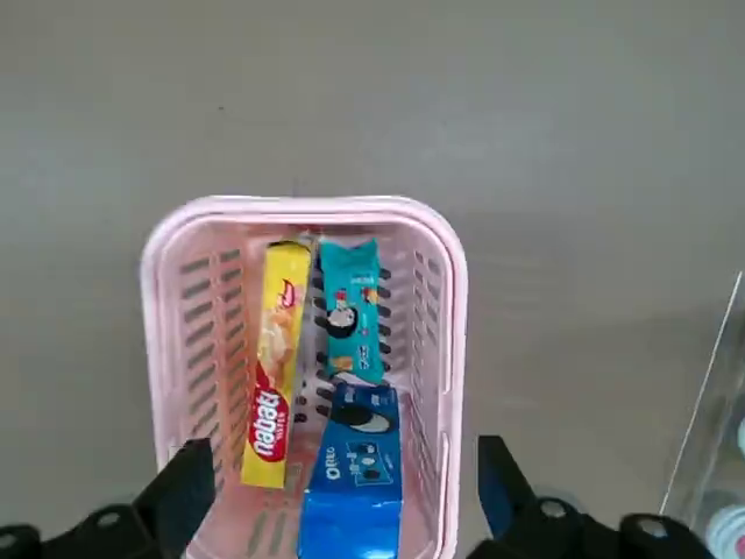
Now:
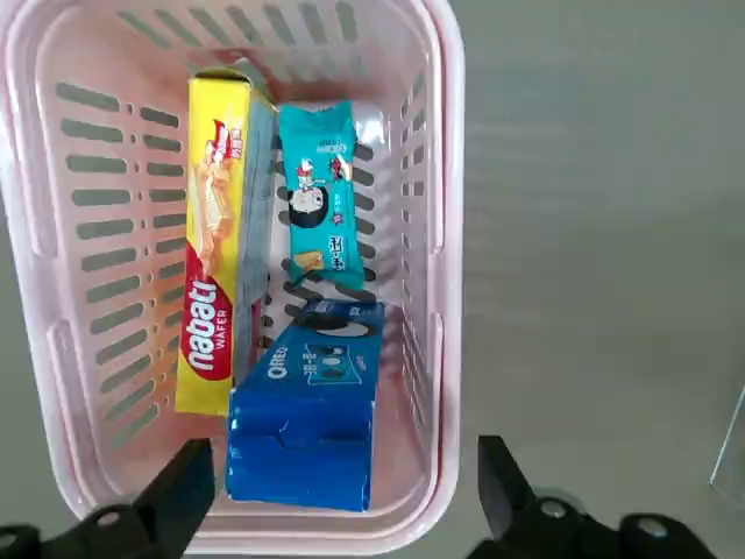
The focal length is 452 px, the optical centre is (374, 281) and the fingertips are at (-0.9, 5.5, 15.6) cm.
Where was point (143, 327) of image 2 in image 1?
[217, 421]
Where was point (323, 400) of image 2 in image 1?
[367, 500]
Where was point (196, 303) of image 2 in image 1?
[262, 407]
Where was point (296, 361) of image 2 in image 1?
[343, 461]
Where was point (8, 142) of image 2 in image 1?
[156, 316]
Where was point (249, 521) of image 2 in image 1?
out of view
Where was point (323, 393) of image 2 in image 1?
[367, 494]
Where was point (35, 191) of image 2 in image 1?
[168, 346]
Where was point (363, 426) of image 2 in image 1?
[395, 518]
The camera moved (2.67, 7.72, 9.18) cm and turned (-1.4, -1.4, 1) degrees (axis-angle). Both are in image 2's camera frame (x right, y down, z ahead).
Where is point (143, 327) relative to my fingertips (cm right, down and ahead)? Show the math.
Match in image 1: (217, 421)
Lens distortion: small
Without the rotation = (217, 421) rotated by (1.4, 1.4, -1) degrees = (233, 410)
Shift in x = 233 - 143 = 90 px
Pixels from centre = 233 - 374 = -141 px
Depth = (focal length * move right - pixels from centre * move ahead) / shift = (452 * 2.67 - (-141) * 9.18) / 90 = (1206.84 - (-1294.38)) / 90 = 2501.22 / 90 = 27.8 cm
Right of the camera = (x - centre x) * depth / focal length = (143 - 374) * 27.8 / 452 = -14.2 cm
Down from the camera = (y - centre y) * depth / focal length = (327 - 281) * 27.8 / 452 = 2.8 cm
From the fingertips = (right, down, depth) - fingertips = (-14.2, 2.8, 27.8) - (-0.9, 5.5, 15.6) = (-13.3, -2.7, 12.2) cm
Between the fingers? no
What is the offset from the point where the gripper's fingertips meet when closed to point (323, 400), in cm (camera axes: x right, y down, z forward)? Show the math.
Match in image 1: (367, 500)
Lens distortion: small
Without the rotation = (367, 500) rotated by (1.4, 1.4, -1) degrees = (382, 487)
Shift in y = 487 - 400 = 87 px
Pixels from centre = 487 - 281 = 206 px
Depth = (focal length * move down - pixels from centre * move ahead) / shift = (452 * 7.72 - 206 * 9.18) / 87 = (3489.44 - 1891.08) / 87 = 1598.36 / 87 = 18.4 cm
Right of the camera = (x - centre x) * depth / focal length = (323 - 374) * 18.4 / 452 = -2.1 cm
Down from the camera = (y - centre y) * depth / focal length = (400 - 281) * 18.4 / 452 = 4.8 cm
From the fingertips = (right, down, depth) - fingertips = (-2.1, 4.8, 18.4) - (-0.9, 5.5, 15.6) = (-1.2, -0.7, 2.8) cm
Between the fingers? no
